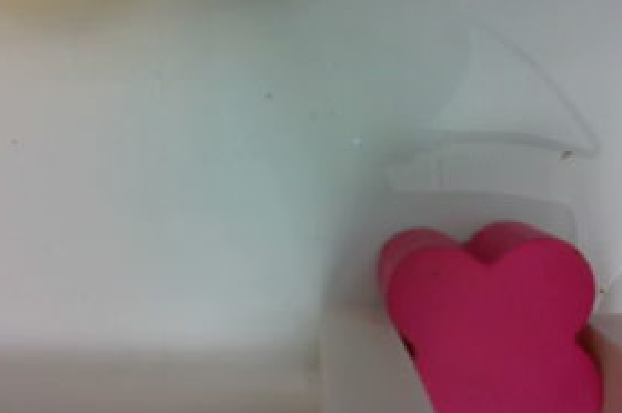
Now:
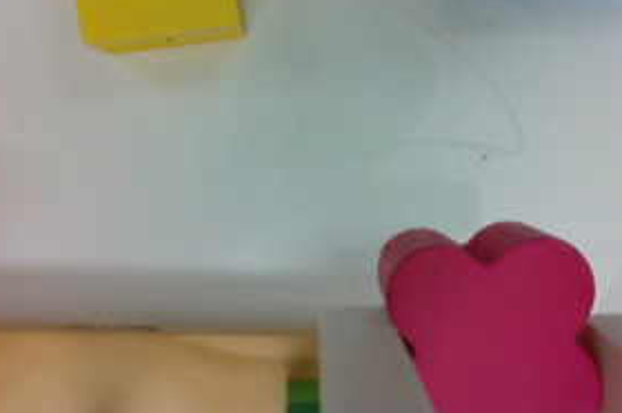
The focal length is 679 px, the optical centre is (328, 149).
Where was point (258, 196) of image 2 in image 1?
[198, 217]
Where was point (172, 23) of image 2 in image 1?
out of view
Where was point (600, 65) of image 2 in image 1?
out of view
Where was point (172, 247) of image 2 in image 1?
[53, 304]
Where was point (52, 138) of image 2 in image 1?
out of view
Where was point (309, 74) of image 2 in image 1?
[281, 18]
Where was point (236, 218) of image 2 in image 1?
[161, 254]
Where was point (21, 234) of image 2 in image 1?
out of view
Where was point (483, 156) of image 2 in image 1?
[557, 151]
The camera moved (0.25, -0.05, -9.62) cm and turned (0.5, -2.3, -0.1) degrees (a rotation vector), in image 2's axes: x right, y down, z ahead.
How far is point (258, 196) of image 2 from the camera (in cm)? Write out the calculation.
Match in image 1: (198, 217)
Lens distortion: small
Corrected for the turn = (198, 217) rotated by (-0.5, 2.3, 0.1) degrees = (226, 222)
Disparity in x = 226 - 258 = -32 px
Pixels from centre = 226 - 328 = -102 px
Depth = (focal length × move right - pixels from centre × move ahead) / disparity = (679 × 0.25 - (-102) × (-9.62)) / (-32) = (169.75 - 981.24) / (-32) = -811.49 / (-32) = 25.4 cm
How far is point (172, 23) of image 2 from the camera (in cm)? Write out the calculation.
Match in image 1: out of view, so can't triangulate
Estimated depth ≈ 22.0 cm
